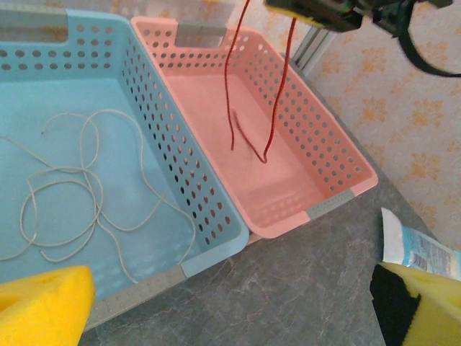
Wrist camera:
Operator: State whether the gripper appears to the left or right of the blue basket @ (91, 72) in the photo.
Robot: right
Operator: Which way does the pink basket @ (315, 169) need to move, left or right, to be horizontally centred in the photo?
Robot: left
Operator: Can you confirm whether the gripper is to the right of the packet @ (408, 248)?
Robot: no
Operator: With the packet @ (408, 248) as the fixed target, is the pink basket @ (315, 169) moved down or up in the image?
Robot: down
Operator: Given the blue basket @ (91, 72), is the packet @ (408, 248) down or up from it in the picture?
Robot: down
